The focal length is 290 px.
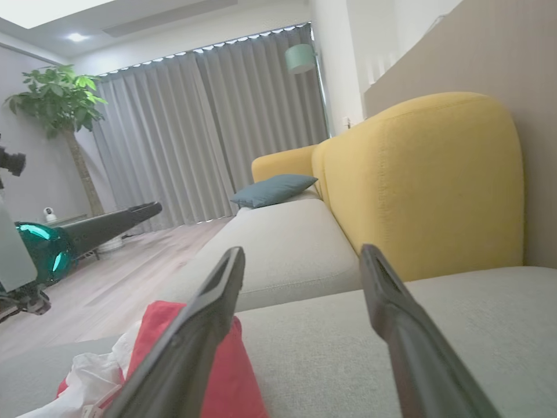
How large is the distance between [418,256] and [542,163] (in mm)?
287

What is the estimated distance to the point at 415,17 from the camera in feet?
4.755

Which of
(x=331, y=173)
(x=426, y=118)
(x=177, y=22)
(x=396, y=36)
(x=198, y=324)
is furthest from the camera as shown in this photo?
(x=177, y=22)

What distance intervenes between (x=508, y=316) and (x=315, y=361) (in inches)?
9.52

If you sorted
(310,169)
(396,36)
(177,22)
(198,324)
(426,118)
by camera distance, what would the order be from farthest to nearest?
(177,22) → (310,169) → (396,36) → (426,118) → (198,324)

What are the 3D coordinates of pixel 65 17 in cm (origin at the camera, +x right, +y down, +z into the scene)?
(-214.2, -192.8, 306.5)

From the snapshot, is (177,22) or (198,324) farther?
(177,22)

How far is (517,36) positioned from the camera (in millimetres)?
521

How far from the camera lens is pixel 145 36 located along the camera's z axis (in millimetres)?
3665

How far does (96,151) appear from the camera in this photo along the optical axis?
3.891 meters

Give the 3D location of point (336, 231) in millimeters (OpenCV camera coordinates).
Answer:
(198, 78, 958)

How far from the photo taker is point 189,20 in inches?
141.50

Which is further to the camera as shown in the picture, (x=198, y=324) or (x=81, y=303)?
(x=81, y=303)

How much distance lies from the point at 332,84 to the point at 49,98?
275.7cm

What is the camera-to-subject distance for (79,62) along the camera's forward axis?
12.416 feet

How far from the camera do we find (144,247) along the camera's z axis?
3.154m

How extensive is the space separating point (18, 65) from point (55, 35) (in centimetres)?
54.3

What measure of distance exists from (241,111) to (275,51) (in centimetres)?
82.0

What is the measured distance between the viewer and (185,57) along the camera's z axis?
3701mm

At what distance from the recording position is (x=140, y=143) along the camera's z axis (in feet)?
12.885

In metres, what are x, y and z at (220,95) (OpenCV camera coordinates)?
(-0.720, -1.419, 3.769)

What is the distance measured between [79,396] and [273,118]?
12.293 feet

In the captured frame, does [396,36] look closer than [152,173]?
Yes
